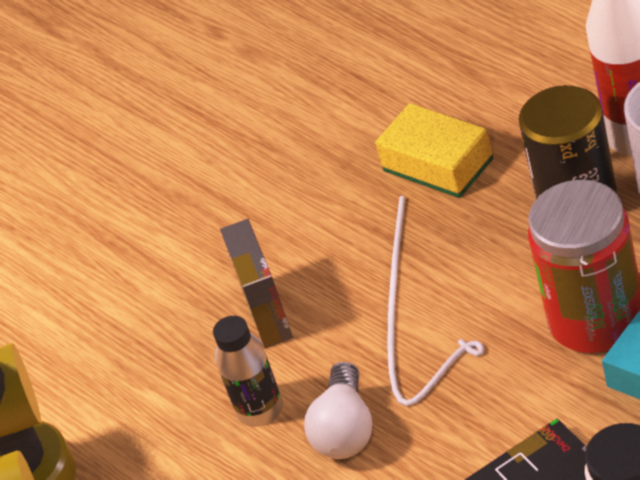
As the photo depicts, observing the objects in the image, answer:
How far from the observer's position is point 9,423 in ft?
6.284

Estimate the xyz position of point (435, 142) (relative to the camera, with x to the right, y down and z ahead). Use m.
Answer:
(0.107, -0.090, 2.145)

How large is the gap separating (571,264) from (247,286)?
0.960ft

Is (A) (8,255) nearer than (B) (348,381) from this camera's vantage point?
No

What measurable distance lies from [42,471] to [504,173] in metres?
0.515

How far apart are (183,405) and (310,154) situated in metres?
0.316

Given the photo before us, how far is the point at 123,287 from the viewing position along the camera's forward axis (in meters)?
2.161

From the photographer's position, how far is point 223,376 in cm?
196.9

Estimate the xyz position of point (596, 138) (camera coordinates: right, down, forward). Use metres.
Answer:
(0.242, -0.089, 2.026)

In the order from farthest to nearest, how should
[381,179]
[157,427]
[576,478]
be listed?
1. [381,179]
2. [157,427]
3. [576,478]

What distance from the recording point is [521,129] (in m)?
2.035

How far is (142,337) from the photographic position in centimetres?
211.1

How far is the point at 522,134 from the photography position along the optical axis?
2.039 m

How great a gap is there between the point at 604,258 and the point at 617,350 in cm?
8.6

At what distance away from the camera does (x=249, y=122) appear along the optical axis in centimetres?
228.1

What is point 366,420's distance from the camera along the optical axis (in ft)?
6.346

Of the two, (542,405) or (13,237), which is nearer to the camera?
(542,405)
